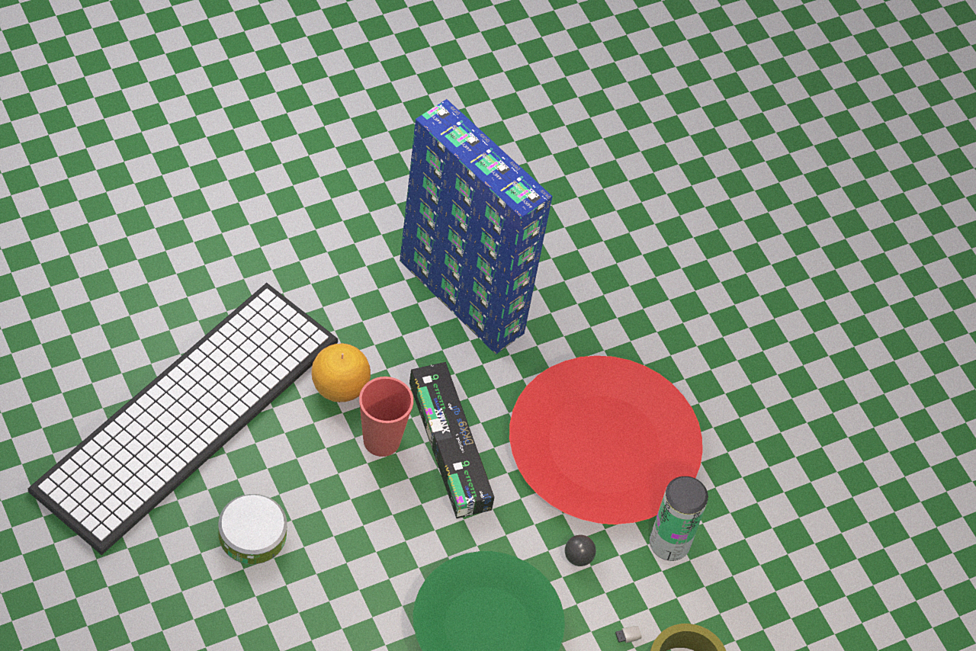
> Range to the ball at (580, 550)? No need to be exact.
9 feet
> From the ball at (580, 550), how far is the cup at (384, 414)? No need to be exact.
1 foot
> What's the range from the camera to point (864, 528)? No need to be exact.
9 feet
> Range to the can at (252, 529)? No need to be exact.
9 feet
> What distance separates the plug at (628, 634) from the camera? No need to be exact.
9 feet
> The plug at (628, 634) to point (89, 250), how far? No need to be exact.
3 feet
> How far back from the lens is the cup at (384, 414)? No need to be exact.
9 feet
